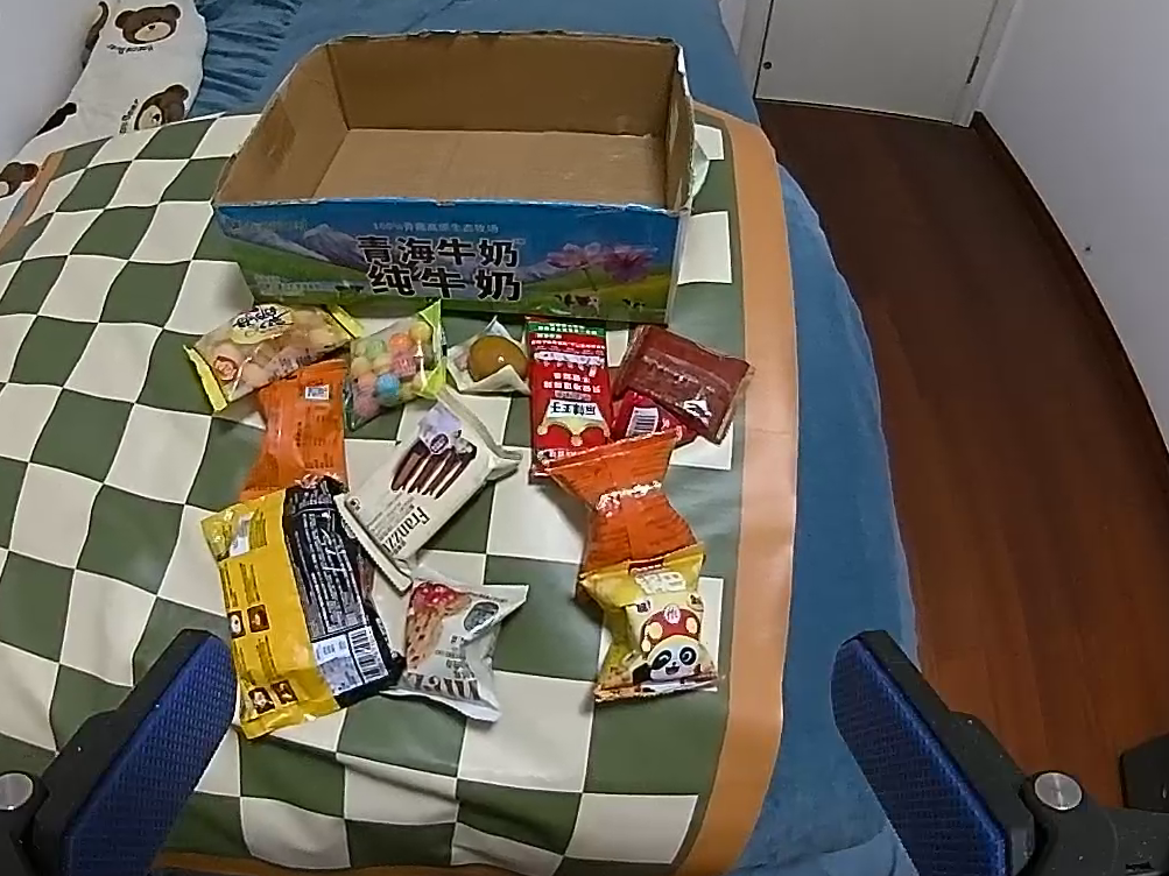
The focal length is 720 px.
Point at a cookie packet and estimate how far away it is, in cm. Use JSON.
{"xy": [451, 623], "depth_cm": 39.1}
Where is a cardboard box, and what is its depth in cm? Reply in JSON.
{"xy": [483, 171], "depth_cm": 60.4}
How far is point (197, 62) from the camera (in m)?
1.366
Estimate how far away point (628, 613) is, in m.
0.376
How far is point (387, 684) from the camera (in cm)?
40.4
